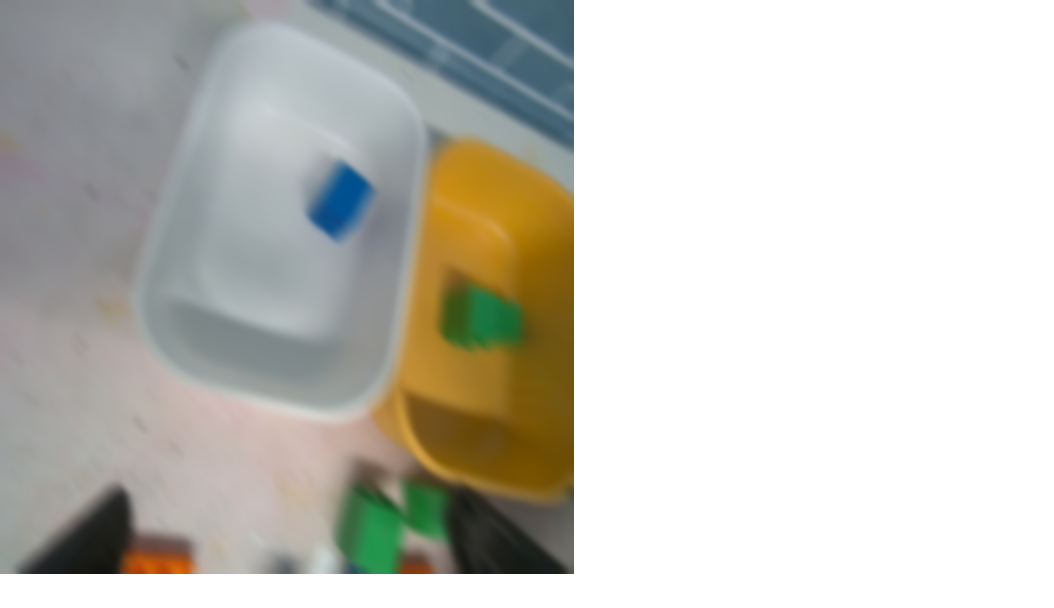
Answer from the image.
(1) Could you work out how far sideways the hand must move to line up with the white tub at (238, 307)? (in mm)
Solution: 36 millimetres left
